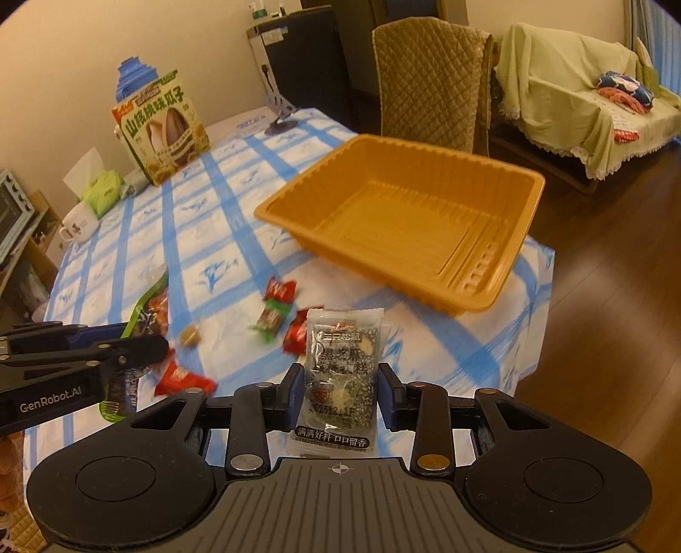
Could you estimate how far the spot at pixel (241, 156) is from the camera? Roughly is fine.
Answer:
The spot at pixel (241, 156) sits about 63cm away.
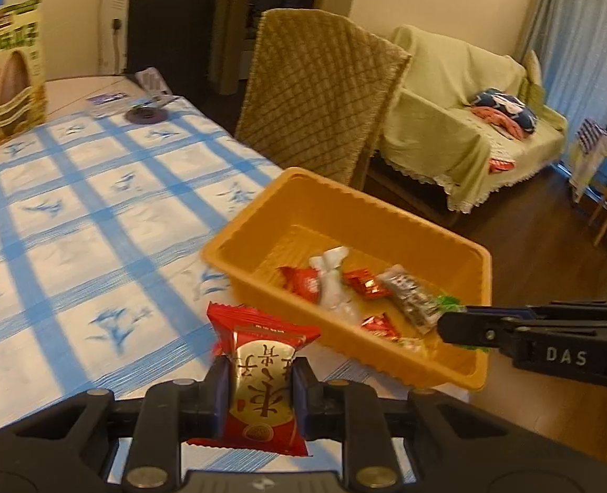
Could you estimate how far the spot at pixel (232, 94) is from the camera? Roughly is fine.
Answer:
The spot at pixel (232, 94) sits about 292cm away.
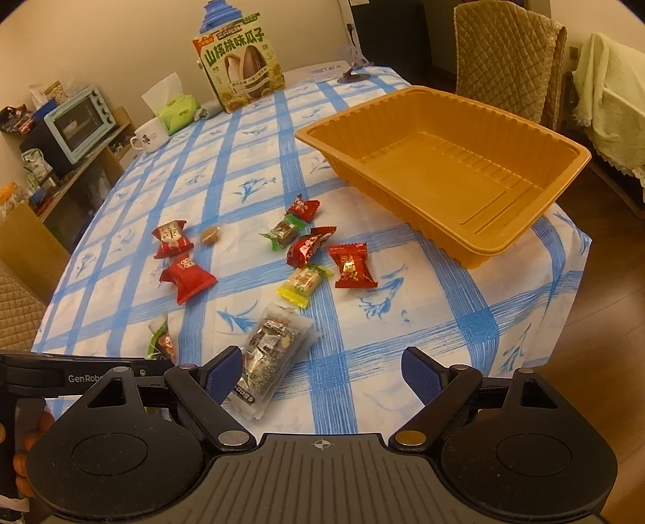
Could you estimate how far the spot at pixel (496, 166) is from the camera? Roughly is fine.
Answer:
The spot at pixel (496, 166) sits about 30cm away.
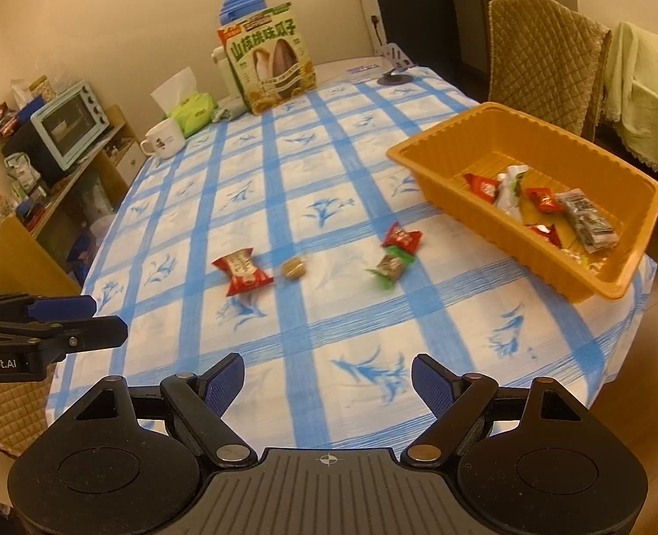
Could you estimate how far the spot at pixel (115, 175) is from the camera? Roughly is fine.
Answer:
The spot at pixel (115, 175) sits about 114cm away.
